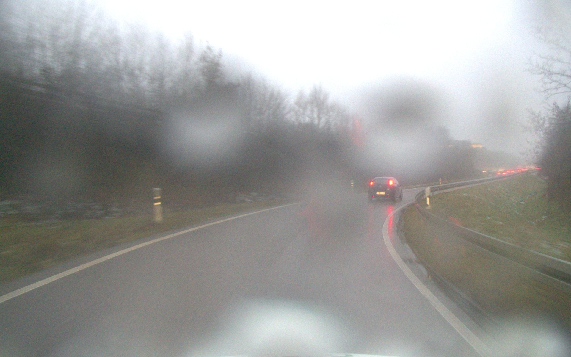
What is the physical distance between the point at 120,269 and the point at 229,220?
797cm

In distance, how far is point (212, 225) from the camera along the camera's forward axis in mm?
13466

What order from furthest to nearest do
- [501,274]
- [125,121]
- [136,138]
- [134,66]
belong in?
1. [134,66]
2. [136,138]
3. [125,121]
4. [501,274]

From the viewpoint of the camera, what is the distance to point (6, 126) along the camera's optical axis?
68.1 feet

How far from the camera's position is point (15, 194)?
52.5 feet

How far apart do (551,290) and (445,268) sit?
8.12 feet

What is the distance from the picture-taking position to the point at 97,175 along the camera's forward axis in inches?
826

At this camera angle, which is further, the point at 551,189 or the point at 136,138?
the point at 551,189

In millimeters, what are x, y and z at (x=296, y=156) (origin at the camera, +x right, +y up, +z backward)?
(568, 1627, -43795)

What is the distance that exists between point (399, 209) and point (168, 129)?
63.0ft

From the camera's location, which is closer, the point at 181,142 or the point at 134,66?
the point at 181,142

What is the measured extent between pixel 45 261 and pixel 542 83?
2554 centimetres

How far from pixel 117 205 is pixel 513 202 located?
103 ft

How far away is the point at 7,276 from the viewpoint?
6.31m

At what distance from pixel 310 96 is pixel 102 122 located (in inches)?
1150

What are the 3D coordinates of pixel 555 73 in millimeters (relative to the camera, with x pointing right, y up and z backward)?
(13228, 4880, -23990)

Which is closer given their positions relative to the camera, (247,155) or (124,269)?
(124,269)

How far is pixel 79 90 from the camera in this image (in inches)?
785

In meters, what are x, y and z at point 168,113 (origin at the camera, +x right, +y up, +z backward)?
(-6.86, 3.32, -27.05)

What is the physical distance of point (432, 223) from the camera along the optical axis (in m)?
12.5

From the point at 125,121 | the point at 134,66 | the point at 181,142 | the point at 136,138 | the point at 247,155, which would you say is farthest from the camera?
the point at 247,155

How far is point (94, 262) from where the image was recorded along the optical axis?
297 inches

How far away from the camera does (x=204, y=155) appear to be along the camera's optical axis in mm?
28223
